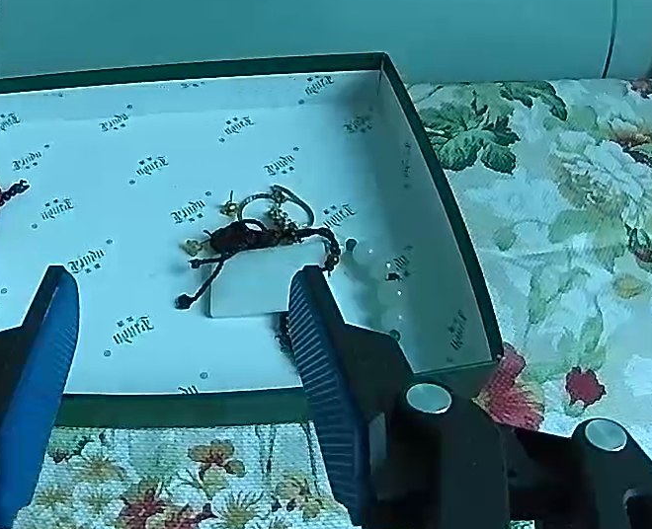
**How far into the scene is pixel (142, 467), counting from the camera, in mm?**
roughly 230 millimeters

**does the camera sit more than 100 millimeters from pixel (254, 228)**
yes

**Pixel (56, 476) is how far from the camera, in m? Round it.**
roughly 0.22 meters

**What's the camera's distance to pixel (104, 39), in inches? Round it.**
roughly 15 inches

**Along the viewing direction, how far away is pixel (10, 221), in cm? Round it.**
roughly 30 centimeters

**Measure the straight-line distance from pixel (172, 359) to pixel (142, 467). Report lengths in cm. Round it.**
roughly 5 centimeters

